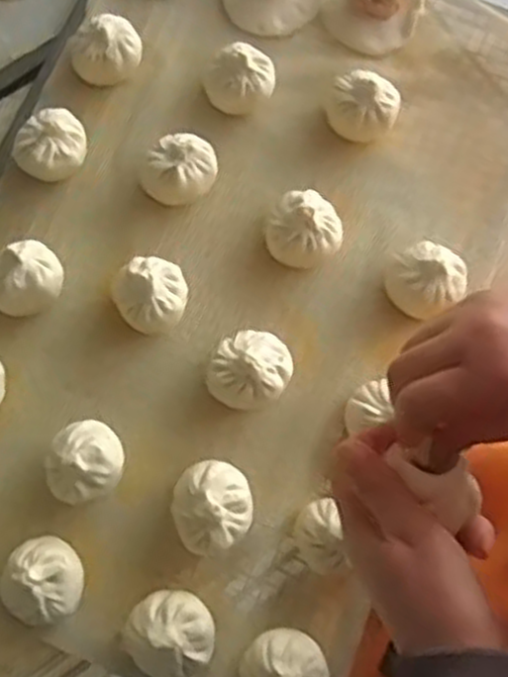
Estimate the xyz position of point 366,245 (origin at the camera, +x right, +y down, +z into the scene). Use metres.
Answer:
(0.084, -0.070, 0.601)

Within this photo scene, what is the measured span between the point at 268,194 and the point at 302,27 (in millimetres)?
155

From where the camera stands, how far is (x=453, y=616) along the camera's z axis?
0.359 meters

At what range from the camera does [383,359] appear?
59.8cm

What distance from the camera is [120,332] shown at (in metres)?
0.591

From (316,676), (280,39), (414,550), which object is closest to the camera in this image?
(414,550)

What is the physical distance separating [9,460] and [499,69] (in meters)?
0.499

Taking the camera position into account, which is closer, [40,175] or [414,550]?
[414,550]

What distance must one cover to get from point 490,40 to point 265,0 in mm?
189

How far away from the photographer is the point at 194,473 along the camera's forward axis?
54.8cm

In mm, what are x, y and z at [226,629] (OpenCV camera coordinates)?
(-20, 201, 560)

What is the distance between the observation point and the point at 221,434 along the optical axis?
0.581 meters

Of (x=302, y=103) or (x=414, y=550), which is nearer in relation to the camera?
(x=414, y=550)

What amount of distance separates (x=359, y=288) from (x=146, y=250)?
16.5 cm

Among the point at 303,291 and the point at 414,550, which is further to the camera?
the point at 303,291

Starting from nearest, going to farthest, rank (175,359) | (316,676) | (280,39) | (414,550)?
(414,550) < (316,676) < (175,359) < (280,39)

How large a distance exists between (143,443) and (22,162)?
23.4 centimetres

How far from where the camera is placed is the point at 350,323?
1.974 ft

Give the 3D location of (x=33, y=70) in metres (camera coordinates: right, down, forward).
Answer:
(-0.189, -0.229, 0.654)

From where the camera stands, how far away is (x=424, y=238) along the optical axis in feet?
2.020

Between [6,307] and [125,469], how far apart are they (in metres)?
0.146

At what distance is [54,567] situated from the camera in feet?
1.745

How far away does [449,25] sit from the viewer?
66.8 centimetres
